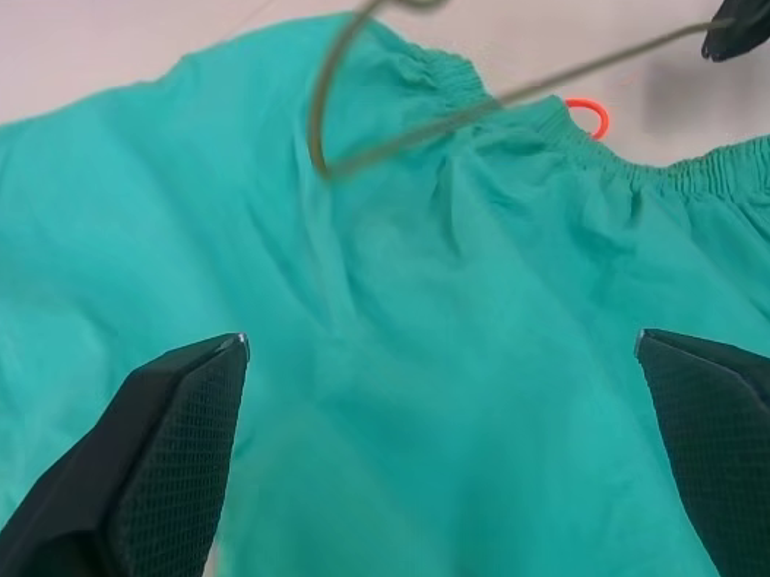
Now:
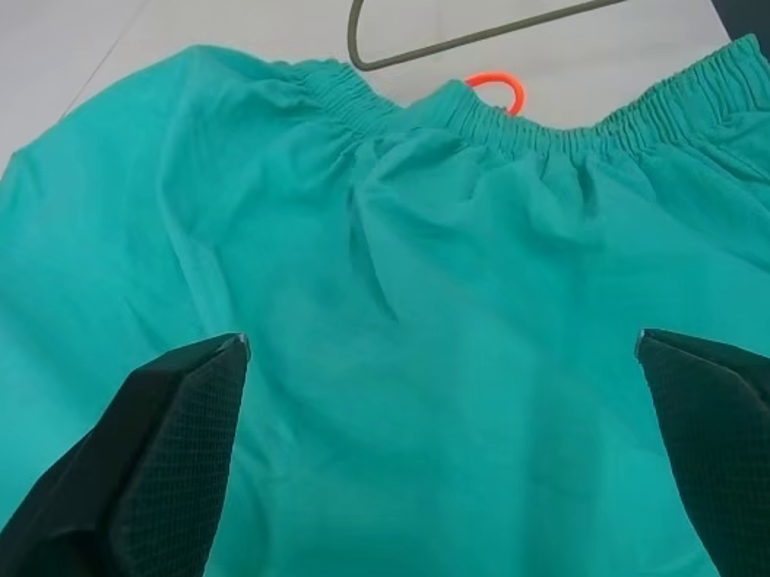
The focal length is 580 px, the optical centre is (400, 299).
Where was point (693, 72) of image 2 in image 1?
[752, 143]
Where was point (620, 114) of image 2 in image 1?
[683, 163]
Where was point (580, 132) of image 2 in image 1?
[645, 168]
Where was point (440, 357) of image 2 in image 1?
[484, 289]
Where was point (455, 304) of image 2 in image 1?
[507, 255]
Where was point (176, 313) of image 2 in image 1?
[283, 209]
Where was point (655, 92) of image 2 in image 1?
[717, 153]
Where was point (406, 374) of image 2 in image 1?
[455, 295]
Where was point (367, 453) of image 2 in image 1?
[408, 344]
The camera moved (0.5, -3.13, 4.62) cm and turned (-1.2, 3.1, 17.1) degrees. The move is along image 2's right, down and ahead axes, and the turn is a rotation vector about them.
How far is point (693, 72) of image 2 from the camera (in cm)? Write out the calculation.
Match in image 1: (752, 143)
Lens distortion: small
With the camera's turn undone = (752, 143) rotated by (1.2, -3.1, -17.1) degrees = (652, 44)
Disparity in x = 652 - 693 = -41 px
Pixels from centre = 652 - 400 = 252 px
Depth = (focal length · move right - pixels from centre · move ahead) / disparity = (580 · 0.5 - 252 · 4.62) / (-41) = (290 - 1164.24) / (-41) = -874.24 / (-41) = 21.3 cm
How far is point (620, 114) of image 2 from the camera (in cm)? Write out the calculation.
Match in image 1: (683, 163)
Lens distortion: small
With the camera's turn undone = (683, 163) rotated by (1.2, -3.1, -17.1) degrees = (594, 82)
Disparity in y = 82 - 114 = -32 px
Pixels from centre = 82 - 299 = -217 px
Depth = (focal length · move down - pixels from centre · move ahead) / disparity = (580 · (-3.13) - (-217) · 4.62) / (-32) = (-1815.4 - (-1002.54)) / (-32) = -812.86 / (-32) = 25.4 cm
